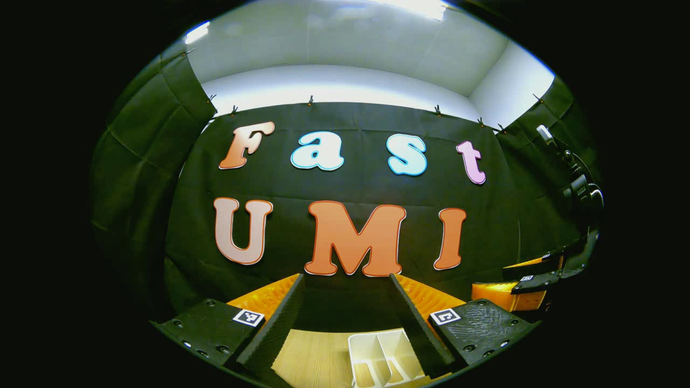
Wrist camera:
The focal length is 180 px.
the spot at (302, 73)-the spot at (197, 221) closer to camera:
The spot at (197, 221).
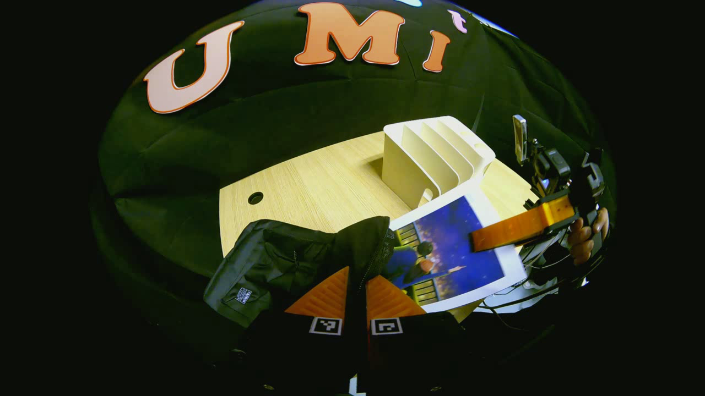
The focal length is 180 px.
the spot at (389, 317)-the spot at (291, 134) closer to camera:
The spot at (389, 317).
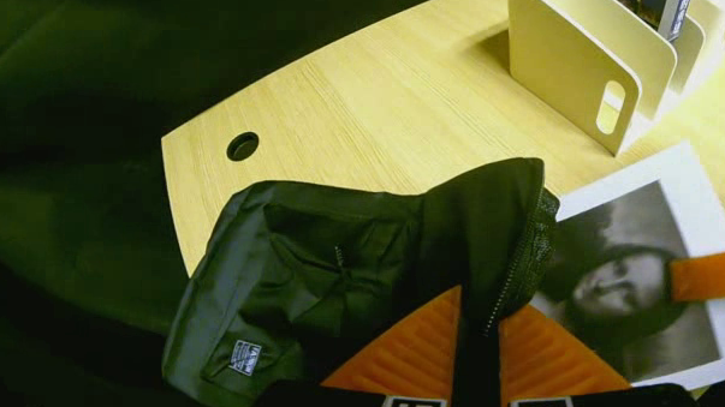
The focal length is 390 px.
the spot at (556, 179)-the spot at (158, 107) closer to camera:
The spot at (556, 179).
